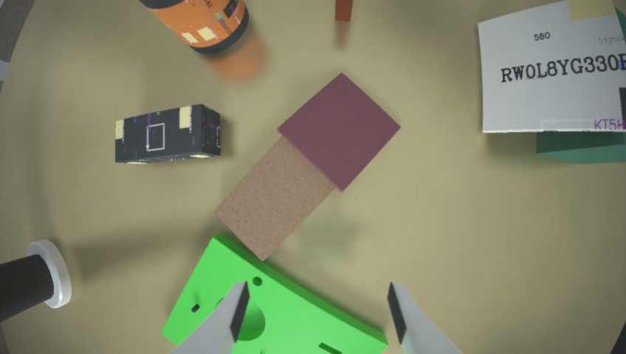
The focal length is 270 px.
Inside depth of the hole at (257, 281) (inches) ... 0.4
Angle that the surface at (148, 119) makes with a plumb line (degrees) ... 90
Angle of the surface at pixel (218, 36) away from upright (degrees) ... 0
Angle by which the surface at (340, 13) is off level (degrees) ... 90
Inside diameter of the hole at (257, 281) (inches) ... 0.3
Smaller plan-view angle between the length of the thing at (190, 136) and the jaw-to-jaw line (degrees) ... 4
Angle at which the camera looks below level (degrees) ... 87
